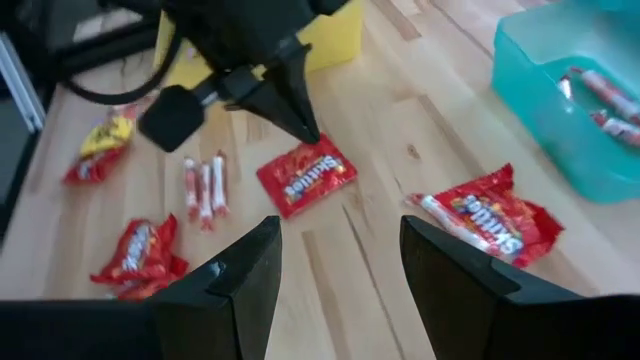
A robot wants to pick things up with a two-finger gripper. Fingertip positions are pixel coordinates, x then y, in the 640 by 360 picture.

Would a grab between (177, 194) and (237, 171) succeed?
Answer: Yes

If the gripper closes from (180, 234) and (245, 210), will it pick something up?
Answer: No

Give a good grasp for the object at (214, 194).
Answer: [[179, 194], [234, 174]]

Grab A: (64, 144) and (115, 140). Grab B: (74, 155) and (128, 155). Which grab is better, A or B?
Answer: B

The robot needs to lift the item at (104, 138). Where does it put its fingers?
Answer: [[79, 150], [133, 145]]

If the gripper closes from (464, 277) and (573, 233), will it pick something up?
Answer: No

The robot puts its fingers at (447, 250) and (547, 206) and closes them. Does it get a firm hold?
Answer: Yes

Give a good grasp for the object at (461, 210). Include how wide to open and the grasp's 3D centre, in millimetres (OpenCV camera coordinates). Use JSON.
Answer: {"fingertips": [[497, 168], [504, 266]], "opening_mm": 90, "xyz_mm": [148, 28, 264]}

